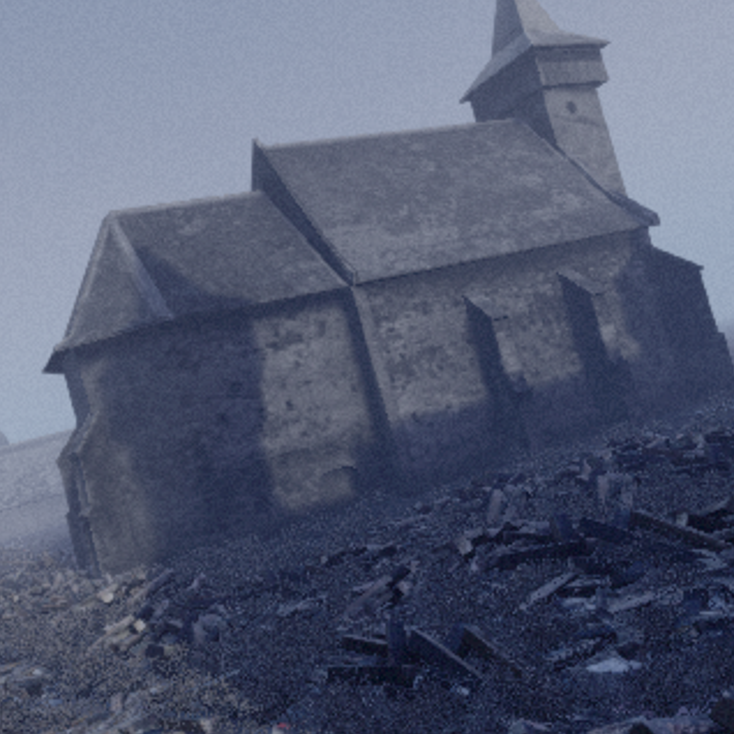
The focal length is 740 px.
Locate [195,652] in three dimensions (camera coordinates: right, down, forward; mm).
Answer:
(-2340, 3871, 9536)

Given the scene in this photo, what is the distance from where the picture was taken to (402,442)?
2389 centimetres

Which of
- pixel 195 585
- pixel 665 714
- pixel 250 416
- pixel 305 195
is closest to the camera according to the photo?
pixel 665 714

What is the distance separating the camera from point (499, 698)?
666 cm

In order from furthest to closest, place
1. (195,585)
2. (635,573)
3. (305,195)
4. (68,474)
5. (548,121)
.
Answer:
1. (548,121)
2. (305,195)
3. (68,474)
4. (195,585)
5. (635,573)

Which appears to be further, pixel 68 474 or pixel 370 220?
pixel 370 220

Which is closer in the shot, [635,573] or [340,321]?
[635,573]

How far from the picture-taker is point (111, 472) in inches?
843

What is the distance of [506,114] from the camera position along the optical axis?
34819 millimetres

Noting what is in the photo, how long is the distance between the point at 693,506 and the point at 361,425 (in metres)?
12.8

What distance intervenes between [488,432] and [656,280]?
9939mm

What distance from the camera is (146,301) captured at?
21553mm

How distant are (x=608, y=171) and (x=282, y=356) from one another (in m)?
18.6

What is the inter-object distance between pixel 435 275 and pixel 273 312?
5853 millimetres

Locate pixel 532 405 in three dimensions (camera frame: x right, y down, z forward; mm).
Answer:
(5038, 1298, 25252)

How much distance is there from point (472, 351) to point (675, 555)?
16.1 metres

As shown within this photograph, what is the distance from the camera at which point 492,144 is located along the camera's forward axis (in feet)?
106

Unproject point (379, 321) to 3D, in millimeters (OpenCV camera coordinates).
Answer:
(215, -1395, 24313)

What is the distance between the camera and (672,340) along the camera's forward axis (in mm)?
30692

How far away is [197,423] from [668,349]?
18.7m

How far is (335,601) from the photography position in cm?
1159

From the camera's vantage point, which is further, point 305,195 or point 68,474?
point 305,195

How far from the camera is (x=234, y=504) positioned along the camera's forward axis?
69.7 ft
